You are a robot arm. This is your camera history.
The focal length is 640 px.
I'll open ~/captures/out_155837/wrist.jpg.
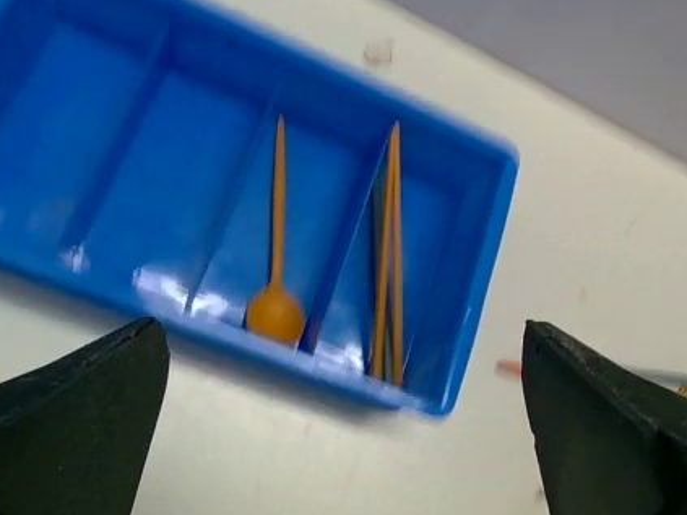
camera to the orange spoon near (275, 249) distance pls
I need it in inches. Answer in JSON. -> {"estimate_in": 18.1}
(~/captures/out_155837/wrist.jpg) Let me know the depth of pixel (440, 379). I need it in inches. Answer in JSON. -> {"estimate_in": 15.8}
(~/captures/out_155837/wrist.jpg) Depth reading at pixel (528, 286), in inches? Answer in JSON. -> {"estimate_in": 20.5}
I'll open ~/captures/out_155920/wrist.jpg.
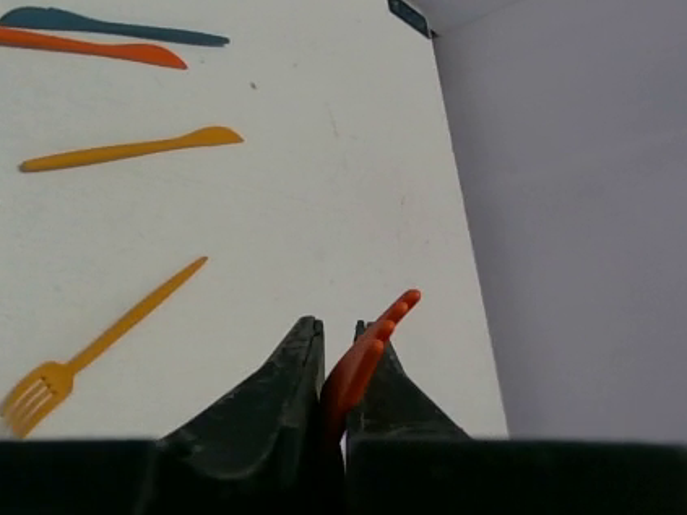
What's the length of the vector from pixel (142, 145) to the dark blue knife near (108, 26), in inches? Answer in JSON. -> {"estimate_in": 3.2}
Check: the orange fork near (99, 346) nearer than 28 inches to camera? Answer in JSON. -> {"estimate": true}
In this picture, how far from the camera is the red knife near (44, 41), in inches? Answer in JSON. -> {"estimate_in": 15.0}
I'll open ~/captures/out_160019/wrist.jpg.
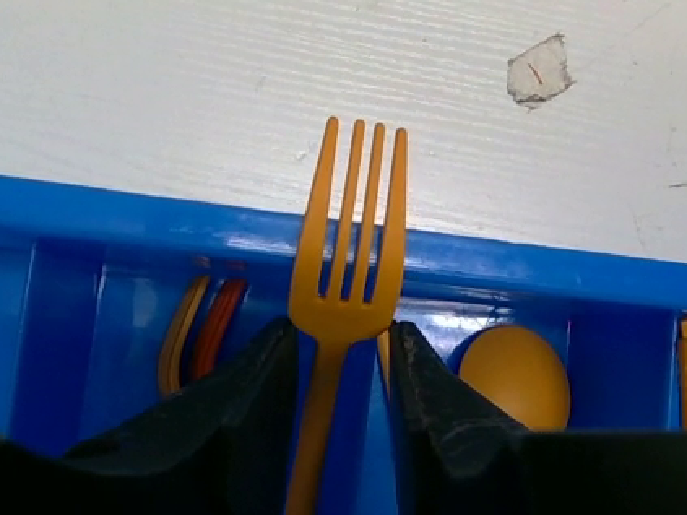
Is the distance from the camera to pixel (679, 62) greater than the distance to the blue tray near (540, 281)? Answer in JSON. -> {"estimate": true}
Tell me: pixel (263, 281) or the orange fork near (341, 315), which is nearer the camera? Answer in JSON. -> {"estimate": "orange fork near (341, 315)"}
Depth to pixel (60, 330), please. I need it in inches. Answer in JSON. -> {"estimate_in": 6.8}
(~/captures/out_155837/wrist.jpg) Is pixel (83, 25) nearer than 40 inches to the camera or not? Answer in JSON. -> {"estimate": true}
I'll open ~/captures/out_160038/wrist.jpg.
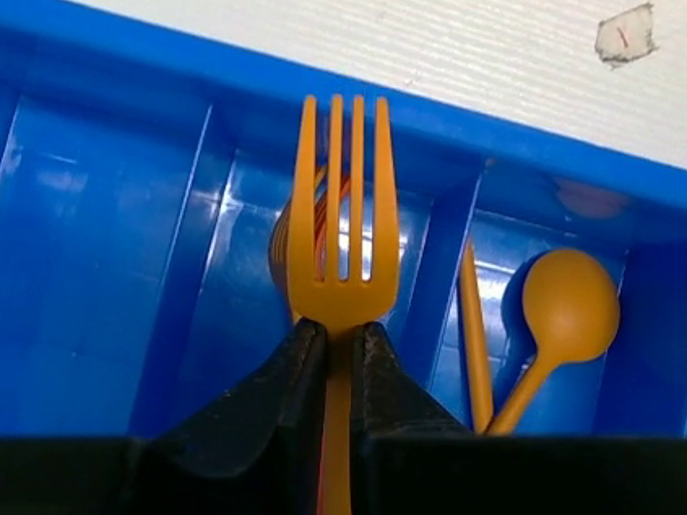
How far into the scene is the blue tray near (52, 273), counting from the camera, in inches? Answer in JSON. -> {"estimate_in": 9.3}
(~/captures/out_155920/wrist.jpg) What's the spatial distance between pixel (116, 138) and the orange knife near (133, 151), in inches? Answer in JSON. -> {"estimate_in": 0.5}
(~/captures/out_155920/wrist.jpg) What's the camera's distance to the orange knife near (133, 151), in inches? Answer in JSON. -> {"estimate_in": 16.6}
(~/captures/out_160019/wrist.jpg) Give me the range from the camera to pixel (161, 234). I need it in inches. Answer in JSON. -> {"estimate_in": 5.2}
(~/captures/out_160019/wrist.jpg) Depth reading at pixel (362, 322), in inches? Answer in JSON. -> {"estimate_in": 5.2}
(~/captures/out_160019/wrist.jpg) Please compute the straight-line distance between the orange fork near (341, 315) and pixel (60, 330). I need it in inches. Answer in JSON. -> {"estimate_in": 3.4}
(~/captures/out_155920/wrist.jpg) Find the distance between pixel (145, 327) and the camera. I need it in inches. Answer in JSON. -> {"estimate_in": 15.7}
